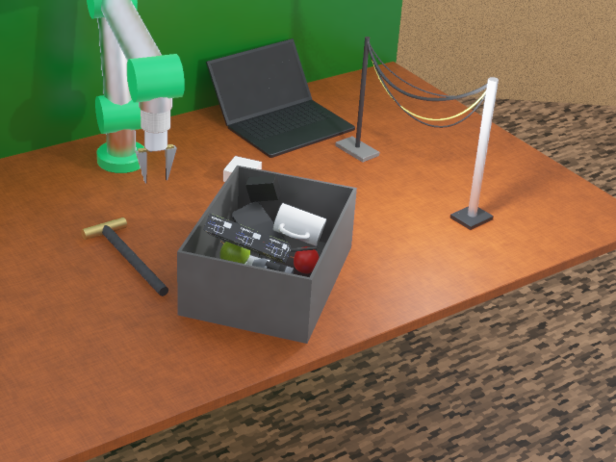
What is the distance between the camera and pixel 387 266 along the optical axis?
2.766 metres

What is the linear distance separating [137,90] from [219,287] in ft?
1.576

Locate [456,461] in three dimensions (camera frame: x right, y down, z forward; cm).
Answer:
(45.6, 70.8, 353.5)

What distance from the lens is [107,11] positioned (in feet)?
9.225

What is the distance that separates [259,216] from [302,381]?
1.213m

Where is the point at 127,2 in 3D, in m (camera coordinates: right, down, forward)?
(-0.441, -0.559, 2.816)

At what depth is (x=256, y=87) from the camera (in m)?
3.361

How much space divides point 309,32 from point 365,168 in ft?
1.869

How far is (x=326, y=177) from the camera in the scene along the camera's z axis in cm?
310.3

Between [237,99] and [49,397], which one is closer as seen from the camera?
[49,397]

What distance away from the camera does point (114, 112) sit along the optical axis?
117.14 inches

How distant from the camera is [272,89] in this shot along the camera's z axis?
3.391m

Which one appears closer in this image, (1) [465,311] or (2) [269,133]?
(2) [269,133]

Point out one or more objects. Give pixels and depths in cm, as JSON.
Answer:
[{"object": "laptop", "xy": [271, 100], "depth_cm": 338.5}, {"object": "hammer", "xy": [125, 250], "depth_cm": 271.7}]

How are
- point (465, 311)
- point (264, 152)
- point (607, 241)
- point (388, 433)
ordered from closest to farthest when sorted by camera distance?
point (607, 241), point (264, 152), point (388, 433), point (465, 311)

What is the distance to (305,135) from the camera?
128.81 inches

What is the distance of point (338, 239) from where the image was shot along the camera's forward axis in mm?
2622

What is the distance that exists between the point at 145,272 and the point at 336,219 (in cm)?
47.9
